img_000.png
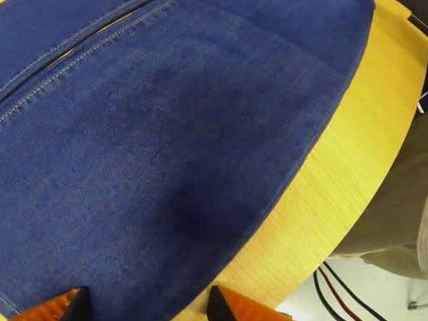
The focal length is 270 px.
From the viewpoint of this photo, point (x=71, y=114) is 14.1 centimetres away.
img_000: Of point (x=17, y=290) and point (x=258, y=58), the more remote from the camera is point (x=258, y=58).
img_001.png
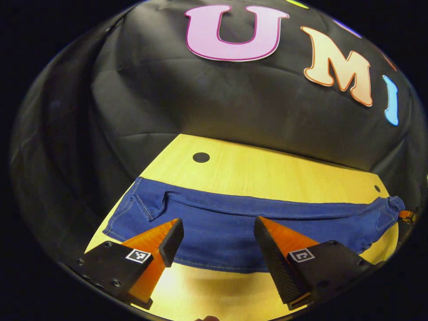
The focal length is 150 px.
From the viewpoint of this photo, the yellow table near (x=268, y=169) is 43.9 centimetres away.
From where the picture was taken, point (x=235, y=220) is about 27.6 centimetres away.
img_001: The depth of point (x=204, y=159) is 46.8 centimetres.
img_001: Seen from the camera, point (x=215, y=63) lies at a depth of 33.2 centimetres.
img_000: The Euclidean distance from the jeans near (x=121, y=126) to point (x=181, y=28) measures 10.4 centimetres.
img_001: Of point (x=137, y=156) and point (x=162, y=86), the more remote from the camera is point (x=137, y=156).
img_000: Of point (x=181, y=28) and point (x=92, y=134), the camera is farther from point (x=181, y=28).
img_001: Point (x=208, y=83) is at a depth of 38.8 centimetres.
